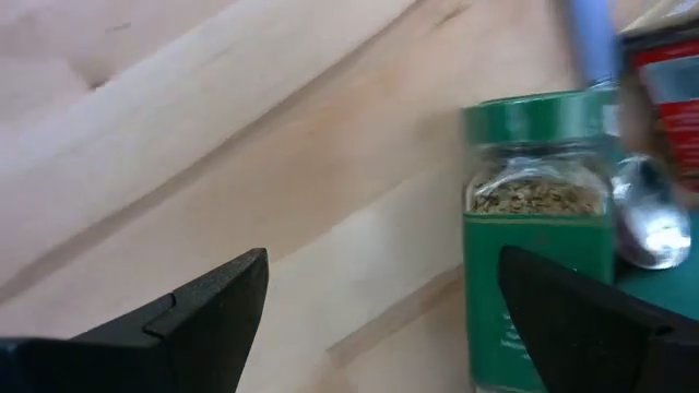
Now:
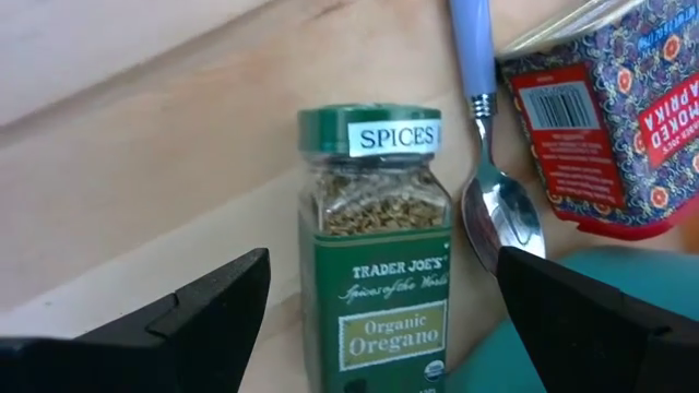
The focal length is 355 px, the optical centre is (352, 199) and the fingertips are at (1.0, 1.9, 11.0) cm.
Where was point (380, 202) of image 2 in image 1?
[538, 186]
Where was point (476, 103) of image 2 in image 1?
[598, 81]
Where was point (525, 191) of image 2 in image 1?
[658, 168]
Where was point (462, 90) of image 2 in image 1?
[581, 71]
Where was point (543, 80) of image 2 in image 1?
[676, 53]
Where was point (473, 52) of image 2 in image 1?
[594, 34]
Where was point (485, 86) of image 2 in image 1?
[606, 65]
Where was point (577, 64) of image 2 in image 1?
out of view
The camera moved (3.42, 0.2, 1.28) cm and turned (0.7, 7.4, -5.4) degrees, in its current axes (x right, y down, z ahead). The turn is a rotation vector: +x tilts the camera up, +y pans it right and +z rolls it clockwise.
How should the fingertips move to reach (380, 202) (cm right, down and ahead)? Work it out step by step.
In image 1: (538, 186)
Lens distortion: small
Corrected for the turn = (538, 186) rotated by (-0.7, -7.4, 5.4) degrees = (483, 205)
Parallax in x = 483 - 380 = 103 px
Pixels from centre = 483 - 352 = 131 px
Depth = (focal length × move right - pixels from centre × move ahead) / parallax = (355 × 3.42 - 131 × 1.28) / 103 = (1214.1 - 167.68) / 103 = 1046.42 / 103 = 10.2 cm
Right of the camera = (x - centre x) × depth / focal length = (380 - 352) × 10.2 / 355 = 0.8 cm
Down from the camera = (y - centre y) × depth / focal length = (202 - 199) × 10.2 / 355 = 0.1 cm
From the fingertips = (right, down, depth) - fingertips = (0.8, 0.1, 10.2) - (1.0, 1.9, 11.0) = (-0.2, -1.8, -0.8) cm
Would the fingertips close on that exact spot? no
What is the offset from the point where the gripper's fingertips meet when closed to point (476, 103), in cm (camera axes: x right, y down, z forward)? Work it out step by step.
In image 1: (598, 81)
Lens distortion: small
Corrected for the turn = (598, 81) rotated by (-0.7, -7.4, 5.4) degrees = (543, 114)
Parallax in x = 543 - 476 = 67 px
Pixels from centre = 543 - 352 = 191 px
Depth = (focal length × move right - pixels from centre × move ahead) / parallax = (355 × 3.42 - 191 × 1.28) / 67 = (1214.1 - 244.48) / 67 = 969.62 / 67 = 14.5 cm
Right of the camera = (x - centre x) × depth / focal length = (476 - 352) × 14.5 / 355 = 5.1 cm
Down from the camera = (y - centre y) × depth / focal length = (103 - 199) × 14.5 / 355 = -3.9 cm
From the fingertips = (right, down, depth) - fingertips = (5.1, -3.9, 14.5) - (1.0, 1.9, 11.0) = (4.1, -5.8, 3.5) cm
Would the fingertips close on that exact spot? no
